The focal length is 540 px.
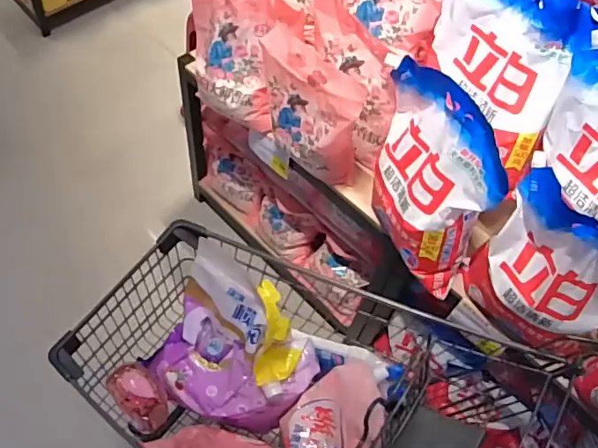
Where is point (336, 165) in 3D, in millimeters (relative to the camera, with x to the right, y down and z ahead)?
(83, -126, 1186)

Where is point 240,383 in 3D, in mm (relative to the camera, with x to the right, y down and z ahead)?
(-94, 294, 960)

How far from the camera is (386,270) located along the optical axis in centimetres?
126.3

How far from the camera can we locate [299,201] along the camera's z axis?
5.041ft

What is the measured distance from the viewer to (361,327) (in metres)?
1.580

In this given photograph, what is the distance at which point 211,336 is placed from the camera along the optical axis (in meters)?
0.991

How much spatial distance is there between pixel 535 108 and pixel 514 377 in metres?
0.623

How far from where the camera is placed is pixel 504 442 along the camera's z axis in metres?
1.328

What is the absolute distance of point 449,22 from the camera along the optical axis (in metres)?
0.970

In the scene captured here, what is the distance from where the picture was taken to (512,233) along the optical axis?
92.4cm

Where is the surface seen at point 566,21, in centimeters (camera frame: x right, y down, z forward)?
(48.5, -31.2, 81.5)

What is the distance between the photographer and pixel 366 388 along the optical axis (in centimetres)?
89.8

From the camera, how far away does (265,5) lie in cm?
109.9
